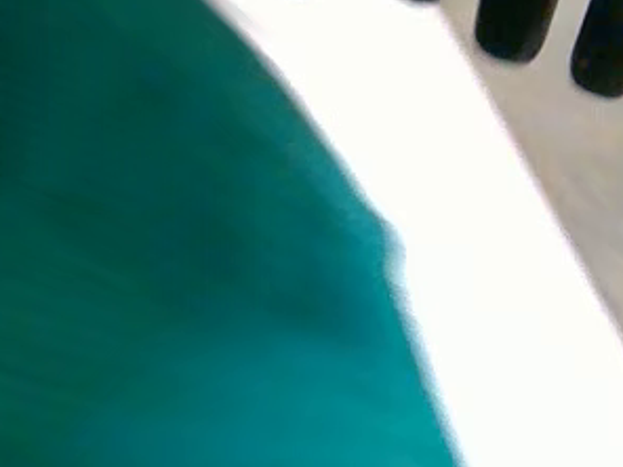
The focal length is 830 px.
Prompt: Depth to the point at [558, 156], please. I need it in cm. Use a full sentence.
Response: The camera is separated from the point at [558, 156] by 70.9 centimeters.

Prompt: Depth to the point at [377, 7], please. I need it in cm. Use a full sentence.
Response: The camera is separated from the point at [377, 7] by 62.8 centimeters.

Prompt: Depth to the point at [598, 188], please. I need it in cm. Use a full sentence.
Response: The camera is separated from the point at [598, 188] by 67.9 centimeters.

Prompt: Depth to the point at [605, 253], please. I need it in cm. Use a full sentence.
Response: The camera is separated from the point at [605, 253] by 65.9 centimeters.

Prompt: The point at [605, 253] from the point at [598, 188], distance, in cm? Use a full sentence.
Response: The actual distance between the point at [605, 253] and the point at [598, 188] is close to 5.5 centimeters.

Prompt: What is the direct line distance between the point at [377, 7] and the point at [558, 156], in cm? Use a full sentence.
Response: Taking depth into account, the point at [377, 7] and the point at [558, 156] are 20.5 centimeters apart.

